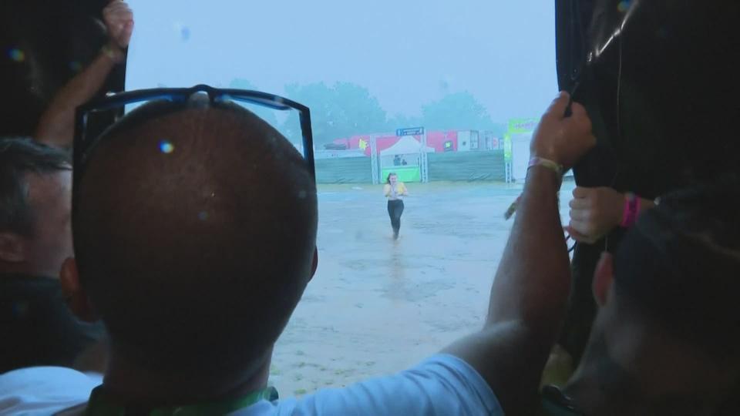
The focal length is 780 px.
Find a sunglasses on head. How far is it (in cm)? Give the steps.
Pixel: (174, 96)
Endpoints: (75, 122), (306, 108)
Size in pixels = √((306 - 75)² + (122 - 108)²) = 231 px
True size ≈ 14.3 cm
Depth = focal length × true size / size in pixels = 780 × 14.3 / 231 = 48.3 cm
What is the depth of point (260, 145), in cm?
45.7
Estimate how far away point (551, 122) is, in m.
0.653
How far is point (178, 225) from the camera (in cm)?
43.2
